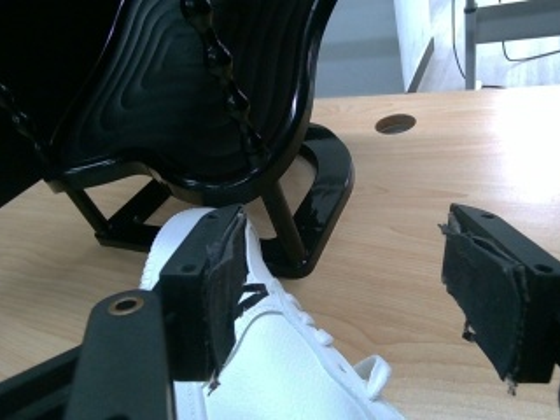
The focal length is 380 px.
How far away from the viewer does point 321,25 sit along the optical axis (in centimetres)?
29.8

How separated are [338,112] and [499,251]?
469 millimetres

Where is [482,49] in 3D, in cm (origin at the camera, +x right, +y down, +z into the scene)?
(113.3, -89.8, 202.9)

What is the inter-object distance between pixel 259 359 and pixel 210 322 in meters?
0.09

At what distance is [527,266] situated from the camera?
6.8 centimetres

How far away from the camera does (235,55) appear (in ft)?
1.07

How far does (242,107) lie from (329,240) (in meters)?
0.15

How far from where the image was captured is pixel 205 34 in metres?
0.21

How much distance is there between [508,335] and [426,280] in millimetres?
211

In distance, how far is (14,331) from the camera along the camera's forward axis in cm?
37.4

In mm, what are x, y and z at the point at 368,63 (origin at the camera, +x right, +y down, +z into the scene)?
(420, -690, 1762)

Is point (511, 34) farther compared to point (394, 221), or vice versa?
point (511, 34)

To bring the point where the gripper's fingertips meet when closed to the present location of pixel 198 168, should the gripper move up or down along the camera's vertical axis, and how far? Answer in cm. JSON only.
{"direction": "up", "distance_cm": 3.7}

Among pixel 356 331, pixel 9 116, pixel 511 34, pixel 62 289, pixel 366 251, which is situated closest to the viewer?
pixel 356 331

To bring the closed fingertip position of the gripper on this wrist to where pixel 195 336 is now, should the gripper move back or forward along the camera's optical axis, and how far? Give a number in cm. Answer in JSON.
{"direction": "back", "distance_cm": 3.5}

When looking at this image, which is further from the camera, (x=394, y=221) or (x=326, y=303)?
(x=394, y=221)

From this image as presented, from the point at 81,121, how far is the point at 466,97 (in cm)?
43.7

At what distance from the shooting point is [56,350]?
1.103 feet

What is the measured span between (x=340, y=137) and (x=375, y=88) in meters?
1.50

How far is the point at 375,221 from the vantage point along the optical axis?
0.34 metres

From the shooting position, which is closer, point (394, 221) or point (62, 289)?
point (394, 221)

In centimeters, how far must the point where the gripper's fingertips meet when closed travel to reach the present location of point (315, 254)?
21.0

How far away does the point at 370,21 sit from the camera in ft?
5.34

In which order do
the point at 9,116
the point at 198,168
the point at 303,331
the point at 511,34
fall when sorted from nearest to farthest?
the point at 303,331, the point at 198,168, the point at 9,116, the point at 511,34

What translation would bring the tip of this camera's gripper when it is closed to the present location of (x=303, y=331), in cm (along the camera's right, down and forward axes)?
(-0.7, 5.0, 6.6)

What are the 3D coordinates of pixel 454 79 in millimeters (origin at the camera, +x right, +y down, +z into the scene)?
(881, -660, 1847)

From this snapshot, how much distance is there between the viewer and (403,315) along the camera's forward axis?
10.10 inches
